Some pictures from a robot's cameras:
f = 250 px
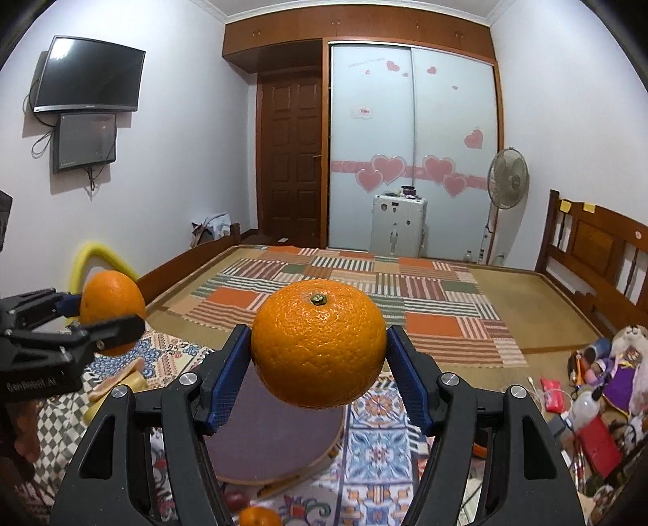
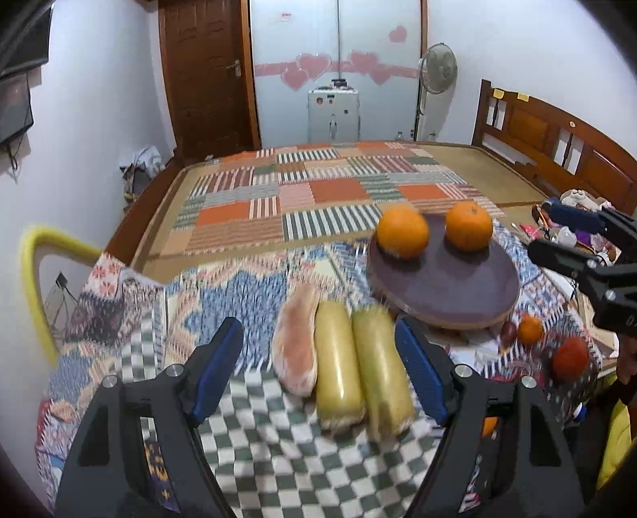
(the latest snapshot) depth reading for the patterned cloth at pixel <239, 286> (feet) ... 1
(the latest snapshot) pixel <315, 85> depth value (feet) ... 5
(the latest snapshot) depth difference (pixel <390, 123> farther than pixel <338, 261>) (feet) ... 5
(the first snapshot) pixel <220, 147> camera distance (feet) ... 7
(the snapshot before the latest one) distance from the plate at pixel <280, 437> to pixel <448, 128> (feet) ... 7
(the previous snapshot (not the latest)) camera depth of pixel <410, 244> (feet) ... 5
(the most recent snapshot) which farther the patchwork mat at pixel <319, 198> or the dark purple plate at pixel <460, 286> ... patchwork mat
